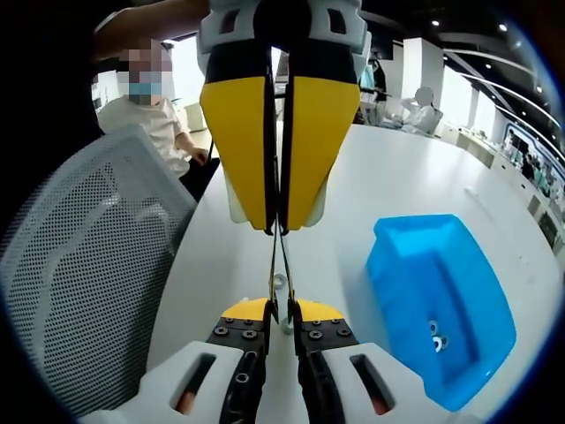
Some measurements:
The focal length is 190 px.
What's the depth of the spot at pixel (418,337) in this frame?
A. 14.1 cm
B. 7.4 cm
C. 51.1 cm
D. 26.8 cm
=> B. 7.4 cm
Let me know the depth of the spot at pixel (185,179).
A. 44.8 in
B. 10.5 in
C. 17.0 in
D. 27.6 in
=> D. 27.6 in
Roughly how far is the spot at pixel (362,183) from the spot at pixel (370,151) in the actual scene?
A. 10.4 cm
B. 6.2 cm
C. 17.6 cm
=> C. 17.6 cm
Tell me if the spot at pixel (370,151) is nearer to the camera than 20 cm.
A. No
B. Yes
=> A. No
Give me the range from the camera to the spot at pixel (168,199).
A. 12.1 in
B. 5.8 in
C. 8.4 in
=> C. 8.4 in
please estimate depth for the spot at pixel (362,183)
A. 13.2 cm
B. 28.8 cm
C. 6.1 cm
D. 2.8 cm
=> B. 28.8 cm
